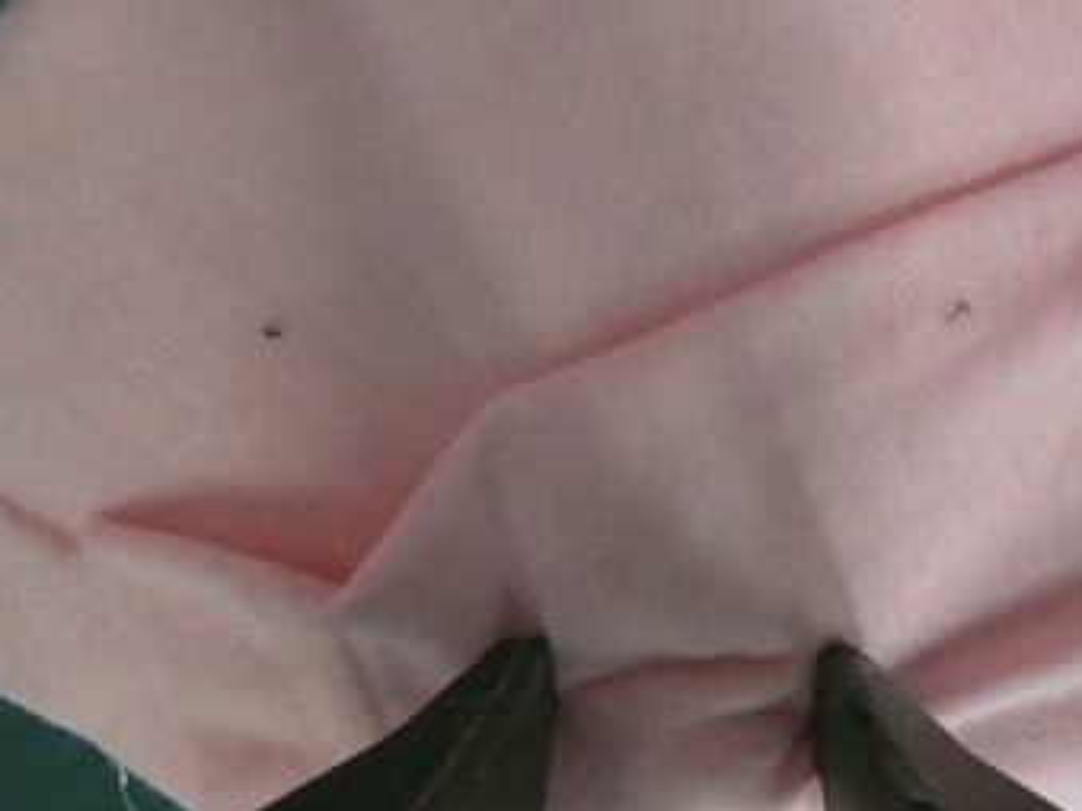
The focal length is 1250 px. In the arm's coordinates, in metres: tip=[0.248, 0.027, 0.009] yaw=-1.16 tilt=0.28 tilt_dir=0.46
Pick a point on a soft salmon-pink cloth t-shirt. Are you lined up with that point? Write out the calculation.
Soft salmon-pink cloth t-shirt: at (1061, 225)
Going straight down, the gripper lands at: (678, 683)
Error right in the picture ≈ 0.035 m
Error up in the picture ≈ 0.059 m
Picture right, in the arm's axes = (cos(yaw), sin(yaw)) = (cos(-1.16), sin(-1.16)) = (0.399, -0.917)
Picture up, in the arm's axes = (-sin(yaw), cos(yaw)) = (0.917, 0.399)
Move = error right × picture right + error up × picture up = 0.035 × (0.399, -0.917) + 0.059 × (0.917, 0.399) = (0.068, -0.009) m
Goal = tip + move = (0.248, 0.027) + (0.068, -0.009) = (0.316, 0.018) m
Length of the move = √(0.068² + (-0.009)²) = 0.069 m
Lined up (within 0.02 m)? 0.069 ≥ 0.02, so no
